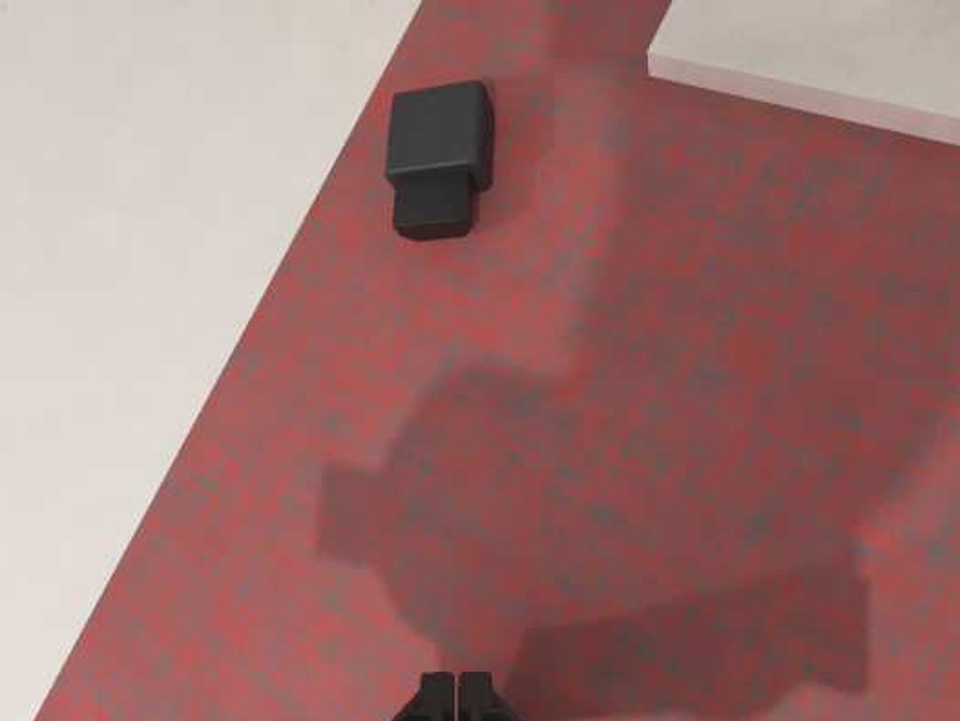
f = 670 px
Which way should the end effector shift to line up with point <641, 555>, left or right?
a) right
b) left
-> a)
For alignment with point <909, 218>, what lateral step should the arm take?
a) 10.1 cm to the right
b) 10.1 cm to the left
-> a)
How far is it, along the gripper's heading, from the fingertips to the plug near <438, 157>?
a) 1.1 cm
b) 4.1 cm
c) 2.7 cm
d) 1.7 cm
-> b)
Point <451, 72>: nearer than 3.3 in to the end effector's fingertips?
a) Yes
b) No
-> b)
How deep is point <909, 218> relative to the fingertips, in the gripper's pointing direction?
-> 1.3 cm
